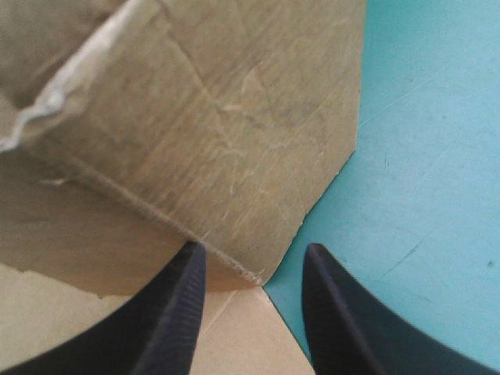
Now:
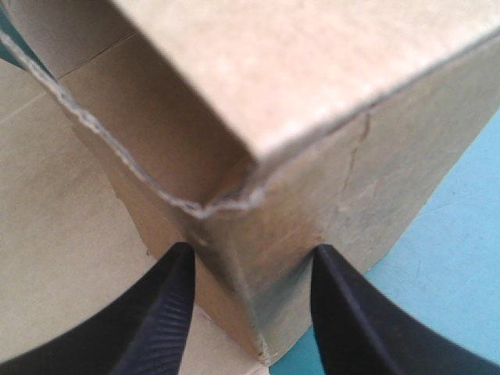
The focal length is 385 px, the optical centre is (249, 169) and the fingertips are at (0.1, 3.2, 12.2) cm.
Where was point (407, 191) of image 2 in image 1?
[315, 78]
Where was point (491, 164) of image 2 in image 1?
[446, 43]
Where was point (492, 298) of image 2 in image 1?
[463, 171]
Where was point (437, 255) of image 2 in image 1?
[403, 143]
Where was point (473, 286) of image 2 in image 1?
[443, 164]
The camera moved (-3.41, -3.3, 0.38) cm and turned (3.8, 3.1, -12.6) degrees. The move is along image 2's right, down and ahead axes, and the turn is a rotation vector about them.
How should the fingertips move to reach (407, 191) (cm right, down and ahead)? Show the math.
Match in image 1: (315, 78)
Lens distortion: small
Corrected for the turn = (315, 78) rotated by (-3.8, -3.1, 12.6) degrees = (308, 119)
Parallax in x = 308 - 407 = -99 px
Pixels from centre = 308 - 249 = 59 px
Depth = (focal length * move right - pixels from centre * move ahead) / parallax = (385 * (-3.41) - 59 * 0.38) / (-99) = (-1312.85 - 22.42) / (-99) = -1335.27 / (-99) = 13.5 cm
Right of the camera = (x - centre x) * depth / focal length = (407 - 249) * 13.5 / 385 = 5.5 cm
Down from the camera = (y - centre y) * depth / focal length = (191 - 169) * 13.5 / 385 = 0.8 cm
Offset = (right, down, depth) - fingertips = (5.5, 0.8, 13.5) - (0.1, 3.2, 12.2) = (5.4, -2.4, 1.3) cm
Would the fingertips close on that exact spot? no
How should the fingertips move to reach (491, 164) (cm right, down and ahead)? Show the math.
Match in image 1: (446, 43)
Lens distortion: small
Corrected for the turn = (446, 43) rotated by (-3.8, -3.1, 12.6) degrees = (437, 115)
Parallax in x = 437 - 491 = -54 px
Pixels from centre = 437 - 249 = 188 px
Depth = (focal length * move right - pixels from centre * move ahead) / parallax = (385 * (-3.41) - 188 * 0.38) / (-54) = (-1312.85 - 71.44) / (-54) = -1384.29 / (-54) = 25.6 cm
Right of the camera: about 15.9 cm
Down from the camera: about -0.3 cm
Offset = (right, down, depth) - fingertips = (15.9, -0.3, 25.6) - (0.1, 3.2, 12.2) = (15.8, -3.5, 13.4) cm
Would the fingertips close on that exact spot? no
